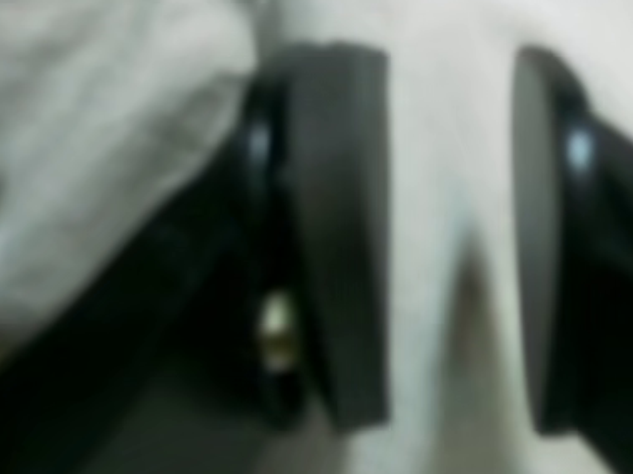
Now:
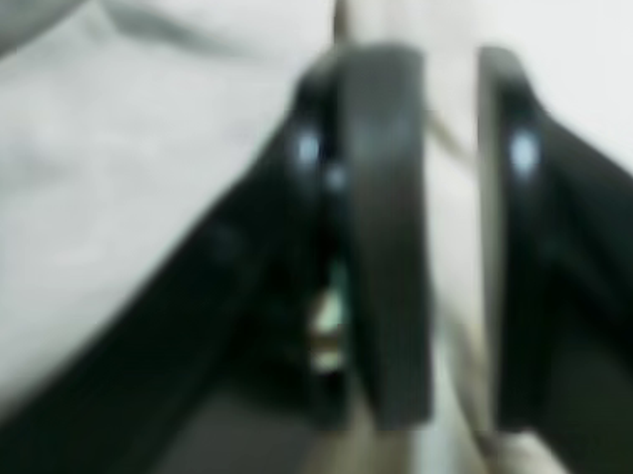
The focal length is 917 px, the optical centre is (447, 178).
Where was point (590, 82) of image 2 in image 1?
out of view
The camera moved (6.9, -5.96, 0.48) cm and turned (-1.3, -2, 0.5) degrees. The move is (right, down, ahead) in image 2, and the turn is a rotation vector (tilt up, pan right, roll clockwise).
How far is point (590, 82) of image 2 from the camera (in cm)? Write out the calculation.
Same point in image 1: out of view, so can't triangulate
Depth by eye ~ 17.2 cm
